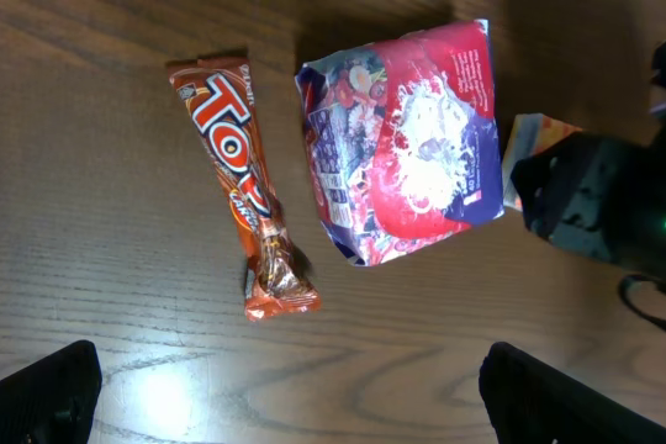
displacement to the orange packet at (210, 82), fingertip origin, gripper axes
Looks like 4.6 cm left, 4.3 cm up and 17.6 cm forward.
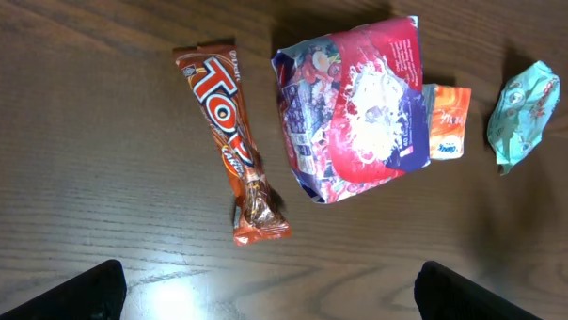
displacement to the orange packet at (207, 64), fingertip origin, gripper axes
Looks like 4.8 cm left, 4.2 cm up and 17.5 cm forward.
